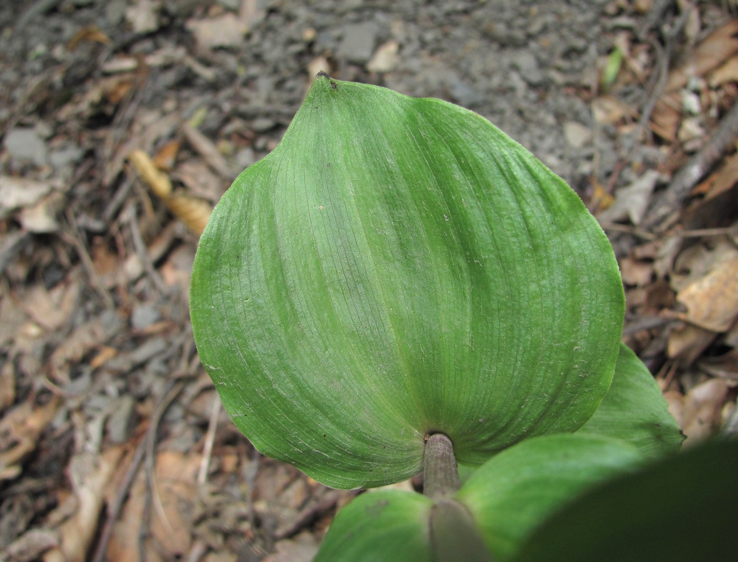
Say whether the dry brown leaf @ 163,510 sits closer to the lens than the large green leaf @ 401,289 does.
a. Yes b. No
b
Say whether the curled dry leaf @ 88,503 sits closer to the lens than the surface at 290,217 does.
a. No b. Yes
a
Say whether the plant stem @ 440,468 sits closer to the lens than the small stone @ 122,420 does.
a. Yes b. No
a
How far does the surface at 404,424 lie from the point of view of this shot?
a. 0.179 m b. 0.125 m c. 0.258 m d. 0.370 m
b
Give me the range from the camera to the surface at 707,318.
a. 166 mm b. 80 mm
a
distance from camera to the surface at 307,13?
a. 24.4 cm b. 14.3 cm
a
